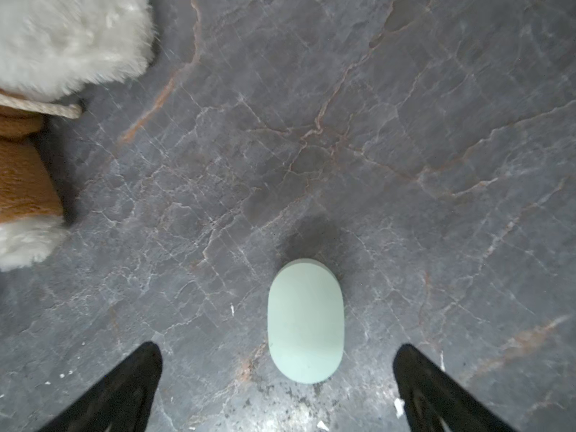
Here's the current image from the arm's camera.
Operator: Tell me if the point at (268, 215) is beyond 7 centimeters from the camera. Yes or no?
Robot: Yes
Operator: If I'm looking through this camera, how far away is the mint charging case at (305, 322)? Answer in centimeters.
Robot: I'd say 12.7 centimeters.
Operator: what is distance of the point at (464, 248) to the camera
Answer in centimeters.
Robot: I'd say 14.3 centimeters.
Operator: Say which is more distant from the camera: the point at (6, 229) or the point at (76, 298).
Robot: Looks like the point at (76, 298).
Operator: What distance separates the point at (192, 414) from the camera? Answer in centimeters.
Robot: Estimated at 15.8 centimeters.
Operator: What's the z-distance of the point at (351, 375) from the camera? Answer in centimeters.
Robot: I'd estimate 14.9 centimeters.
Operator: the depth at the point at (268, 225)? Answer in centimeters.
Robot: It's roughly 15.5 centimeters from the lens.
